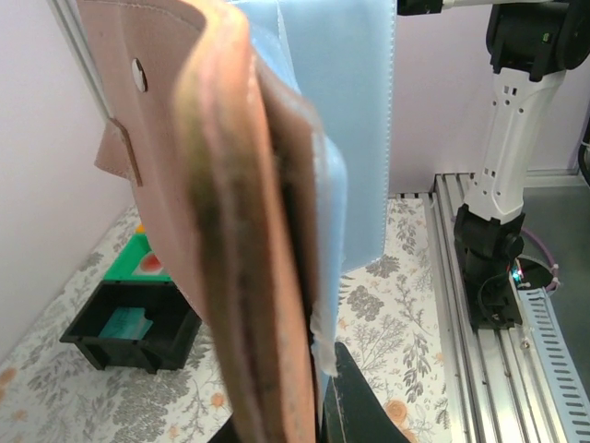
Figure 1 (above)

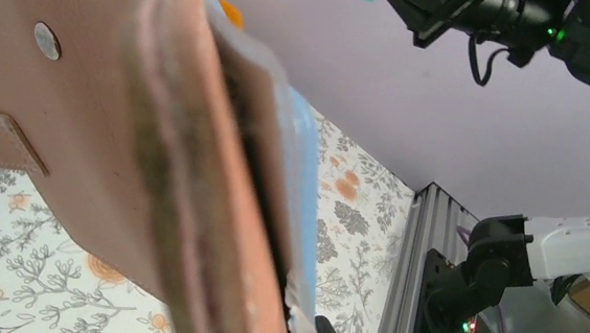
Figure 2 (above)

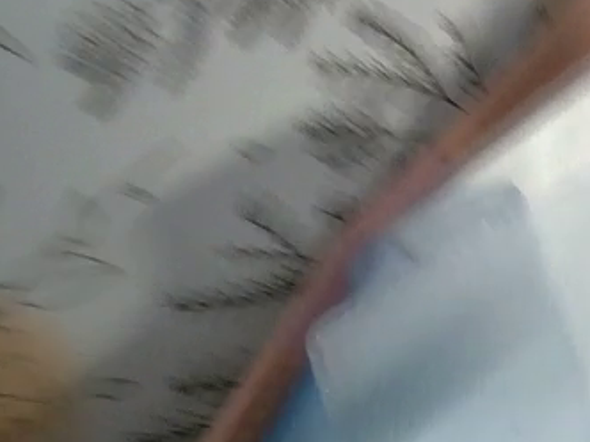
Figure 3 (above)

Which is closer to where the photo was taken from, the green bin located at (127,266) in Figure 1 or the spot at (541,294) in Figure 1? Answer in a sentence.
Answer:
Of the green bin located at (127,266) in Figure 1 and the spot at (541,294) in Figure 1, the shallower in depth is the spot at (541,294) in Figure 1.
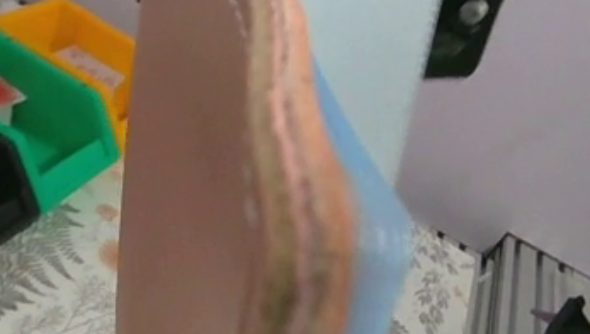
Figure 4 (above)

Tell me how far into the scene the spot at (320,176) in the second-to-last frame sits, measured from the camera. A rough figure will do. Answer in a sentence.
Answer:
The distance from the camera to the spot at (320,176) in the second-to-last frame is 118 mm.
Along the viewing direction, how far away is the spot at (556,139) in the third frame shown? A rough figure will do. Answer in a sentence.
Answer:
The spot at (556,139) in the third frame shown appears at a camera distance of 128 mm.
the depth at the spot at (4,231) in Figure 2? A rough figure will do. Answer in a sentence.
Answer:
The distance between the lens and the spot at (4,231) in Figure 2 is 345 mm.
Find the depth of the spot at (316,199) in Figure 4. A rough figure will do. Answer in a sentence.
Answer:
The spot at (316,199) in Figure 4 appears at a camera distance of 50 mm.
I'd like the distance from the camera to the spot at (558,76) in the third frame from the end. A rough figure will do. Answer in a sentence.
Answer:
The z-distance from the camera to the spot at (558,76) in the third frame from the end is 737 mm.
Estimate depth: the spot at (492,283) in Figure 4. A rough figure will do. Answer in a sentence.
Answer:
From the lens, the spot at (492,283) in Figure 4 is about 849 mm away.
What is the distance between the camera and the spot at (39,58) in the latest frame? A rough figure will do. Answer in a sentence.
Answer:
Along the camera's viewing axis, the spot at (39,58) in the latest frame is 673 mm out.
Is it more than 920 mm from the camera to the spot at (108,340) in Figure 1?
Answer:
no
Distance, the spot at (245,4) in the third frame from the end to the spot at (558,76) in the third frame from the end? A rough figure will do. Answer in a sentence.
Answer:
The spot at (558,76) in the third frame from the end lies at a distance from the spot at (245,4) in the third frame from the end of about 552 mm.
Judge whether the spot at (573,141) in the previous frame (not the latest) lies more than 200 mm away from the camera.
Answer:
no
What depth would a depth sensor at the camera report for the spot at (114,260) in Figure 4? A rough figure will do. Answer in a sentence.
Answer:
Looking through the camera, the spot at (114,260) in Figure 4 is about 624 mm away.
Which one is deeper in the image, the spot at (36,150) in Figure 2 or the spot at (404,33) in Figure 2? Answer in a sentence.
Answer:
In terms of distance to the camera, between the spot at (404,33) in Figure 2 and the spot at (36,150) in Figure 2 the larger belongs to the spot at (404,33) in Figure 2.
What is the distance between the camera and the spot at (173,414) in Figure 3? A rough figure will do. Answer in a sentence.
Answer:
Relative to the camera, the spot at (173,414) in Figure 3 sits at a depth of 110 mm.
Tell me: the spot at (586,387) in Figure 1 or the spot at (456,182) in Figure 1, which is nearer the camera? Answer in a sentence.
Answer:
Looking at the spot at (586,387) in Figure 1 and the spot at (456,182) in Figure 1, the camera sits closer to the spot at (586,387) in Figure 1.
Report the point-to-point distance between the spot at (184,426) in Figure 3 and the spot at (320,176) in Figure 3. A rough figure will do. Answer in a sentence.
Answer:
The distance separating the spot at (184,426) in Figure 3 and the spot at (320,176) in Figure 3 is roughly 41 mm.
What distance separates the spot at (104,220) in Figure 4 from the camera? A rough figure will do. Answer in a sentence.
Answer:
The range from the camera to the spot at (104,220) in Figure 4 is 658 mm.
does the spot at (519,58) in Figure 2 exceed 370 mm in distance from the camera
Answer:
yes
